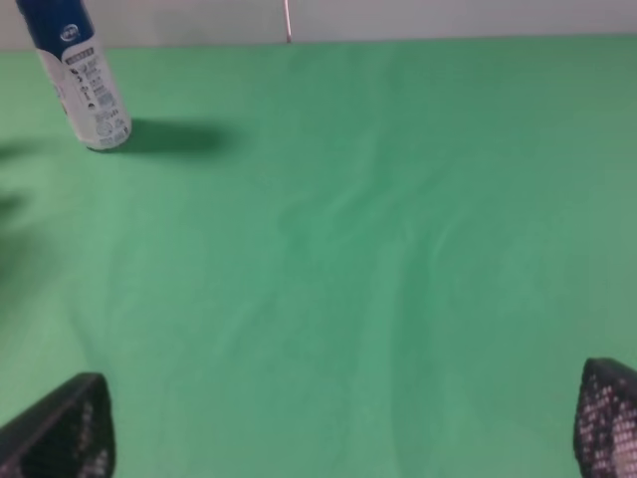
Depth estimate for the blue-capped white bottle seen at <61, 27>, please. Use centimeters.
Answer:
45.7 cm.
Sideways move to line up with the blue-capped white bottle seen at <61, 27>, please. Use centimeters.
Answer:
19.6 cm left.
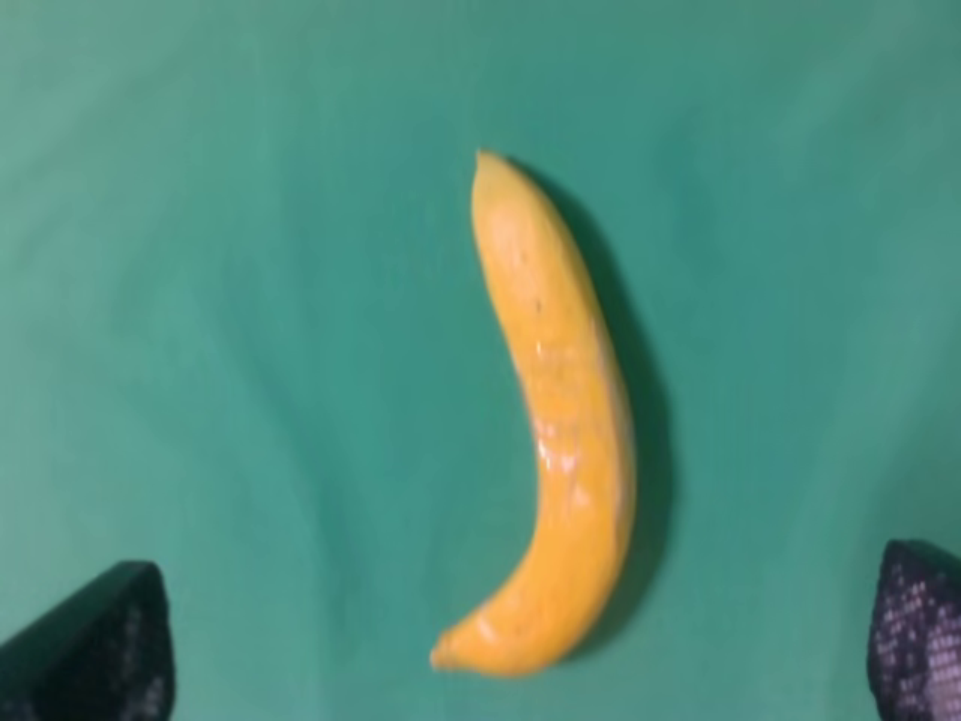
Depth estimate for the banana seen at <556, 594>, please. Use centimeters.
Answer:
30.4 cm.
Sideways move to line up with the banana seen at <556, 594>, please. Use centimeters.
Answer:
2.2 cm right.
